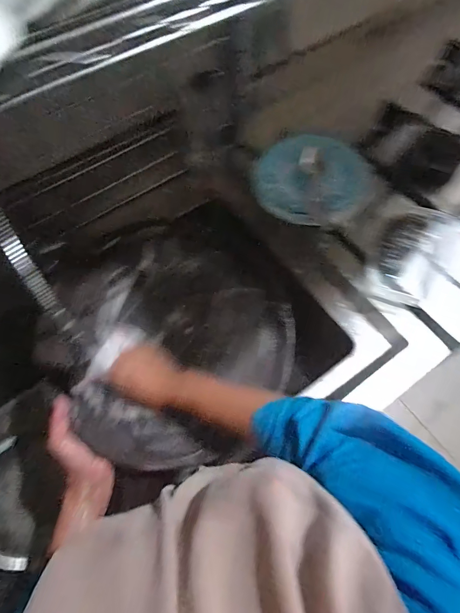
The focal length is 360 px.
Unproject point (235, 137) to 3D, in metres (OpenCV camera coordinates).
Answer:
(0.010, -0.338, 0.717)

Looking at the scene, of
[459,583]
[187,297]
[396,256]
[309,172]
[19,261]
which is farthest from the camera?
[309,172]

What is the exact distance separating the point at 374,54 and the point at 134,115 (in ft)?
1.67

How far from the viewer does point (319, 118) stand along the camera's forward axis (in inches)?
30.60

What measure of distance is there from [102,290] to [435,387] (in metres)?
1.34

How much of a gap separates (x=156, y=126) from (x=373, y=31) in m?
0.48

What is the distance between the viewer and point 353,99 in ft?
2.50

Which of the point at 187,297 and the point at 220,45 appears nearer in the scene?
the point at 187,297

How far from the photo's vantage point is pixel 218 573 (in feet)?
0.72

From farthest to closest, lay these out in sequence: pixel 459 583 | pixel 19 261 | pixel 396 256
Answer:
pixel 396 256
pixel 19 261
pixel 459 583

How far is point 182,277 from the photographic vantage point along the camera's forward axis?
541mm

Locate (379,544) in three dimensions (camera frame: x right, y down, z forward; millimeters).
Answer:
(89, 142, 214)

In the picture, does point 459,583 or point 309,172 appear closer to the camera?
point 459,583

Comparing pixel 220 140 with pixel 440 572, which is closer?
pixel 440 572

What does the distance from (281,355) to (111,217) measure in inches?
17.08

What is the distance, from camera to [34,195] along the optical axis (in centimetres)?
56.0

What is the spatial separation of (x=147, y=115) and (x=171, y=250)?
0.844 feet

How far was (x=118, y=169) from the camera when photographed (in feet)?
2.10

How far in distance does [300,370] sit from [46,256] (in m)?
0.49

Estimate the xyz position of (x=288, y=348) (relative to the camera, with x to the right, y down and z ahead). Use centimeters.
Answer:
(8.2, 5.9, 50.1)

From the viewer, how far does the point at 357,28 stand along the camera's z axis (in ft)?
2.30

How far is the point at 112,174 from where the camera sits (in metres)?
0.64

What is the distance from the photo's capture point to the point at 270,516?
235 mm
